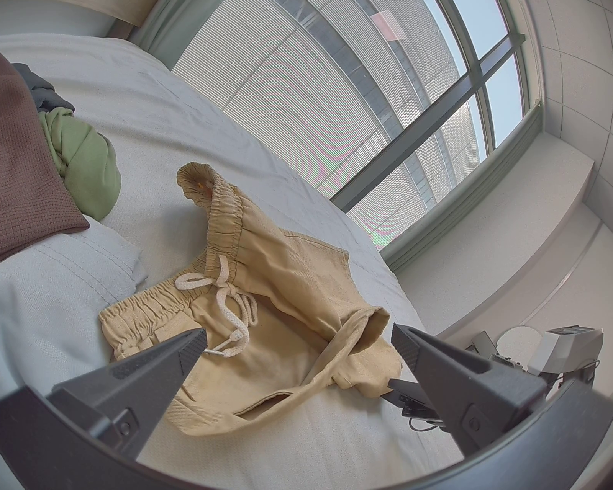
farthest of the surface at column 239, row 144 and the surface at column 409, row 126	The surface at column 409, row 126.
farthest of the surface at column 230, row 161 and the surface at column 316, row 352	The surface at column 230, row 161.
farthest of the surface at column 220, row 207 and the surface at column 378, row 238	The surface at column 378, row 238.
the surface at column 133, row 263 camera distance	12 centimeters.
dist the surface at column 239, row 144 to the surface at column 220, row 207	52 centimeters.
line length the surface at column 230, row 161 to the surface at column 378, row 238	163 centimeters.
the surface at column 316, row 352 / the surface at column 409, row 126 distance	143 centimeters.
